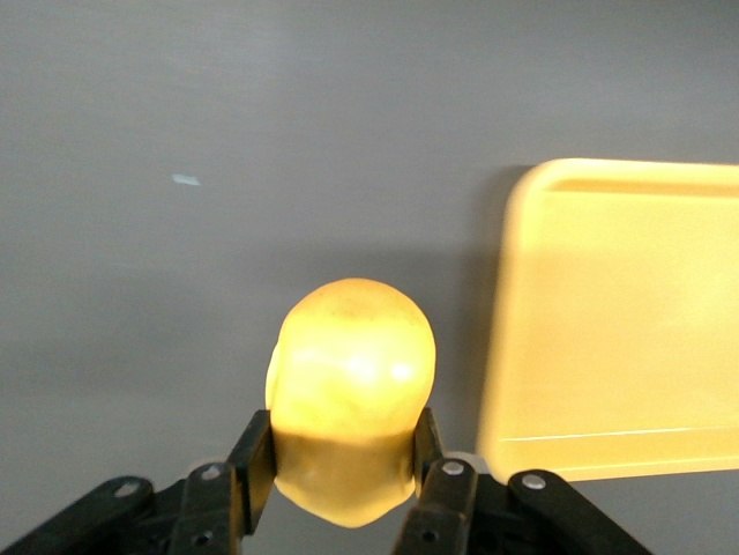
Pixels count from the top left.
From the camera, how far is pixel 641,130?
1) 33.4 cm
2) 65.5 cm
1
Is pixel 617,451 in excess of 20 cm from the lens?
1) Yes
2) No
1
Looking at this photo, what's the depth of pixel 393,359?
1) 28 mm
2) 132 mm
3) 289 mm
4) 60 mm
2
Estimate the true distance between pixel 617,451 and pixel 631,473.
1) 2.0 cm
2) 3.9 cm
1
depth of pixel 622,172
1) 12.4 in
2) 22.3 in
1
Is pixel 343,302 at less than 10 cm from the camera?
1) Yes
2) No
2
